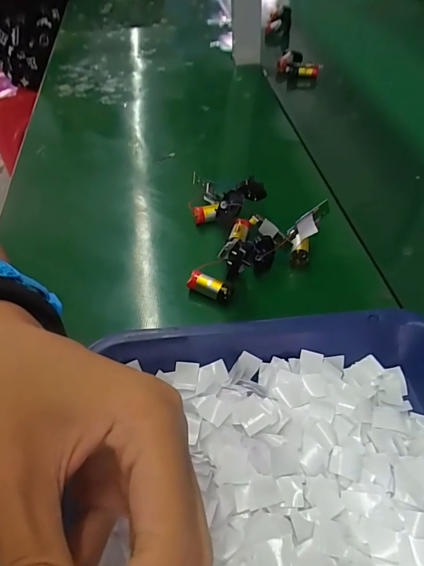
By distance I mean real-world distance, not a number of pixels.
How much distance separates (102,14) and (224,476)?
971 millimetres

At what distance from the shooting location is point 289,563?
7.52 inches

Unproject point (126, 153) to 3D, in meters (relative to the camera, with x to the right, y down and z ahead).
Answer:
(-0.103, -0.155, 0.475)

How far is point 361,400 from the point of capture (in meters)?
0.25

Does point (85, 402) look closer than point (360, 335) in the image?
Yes

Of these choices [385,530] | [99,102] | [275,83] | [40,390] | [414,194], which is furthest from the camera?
[414,194]

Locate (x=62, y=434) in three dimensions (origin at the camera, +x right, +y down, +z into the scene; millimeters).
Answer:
(-49, 50, 129)

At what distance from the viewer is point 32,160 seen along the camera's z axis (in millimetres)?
471

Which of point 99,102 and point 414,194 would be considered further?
point 414,194

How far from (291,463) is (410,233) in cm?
102.5

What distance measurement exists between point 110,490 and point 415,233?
1119 mm

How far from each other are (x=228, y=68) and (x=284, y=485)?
0.62 m

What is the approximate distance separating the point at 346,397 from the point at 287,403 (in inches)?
1.51

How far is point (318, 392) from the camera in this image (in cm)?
24.7

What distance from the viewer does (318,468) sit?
21.9 cm

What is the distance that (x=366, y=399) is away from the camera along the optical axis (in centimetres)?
25.0

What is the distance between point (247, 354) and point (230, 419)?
47mm

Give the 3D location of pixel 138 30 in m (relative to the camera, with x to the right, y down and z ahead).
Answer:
(-0.149, -0.507, 0.800)

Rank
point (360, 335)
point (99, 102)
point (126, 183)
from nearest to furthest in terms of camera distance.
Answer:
1. point (360, 335)
2. point (126, 183)
3. point (99, 102)

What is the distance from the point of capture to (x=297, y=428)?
0.762ft

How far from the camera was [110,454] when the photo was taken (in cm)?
15.2

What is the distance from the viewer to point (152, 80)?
2.191ft

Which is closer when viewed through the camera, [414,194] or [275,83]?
[275,83]
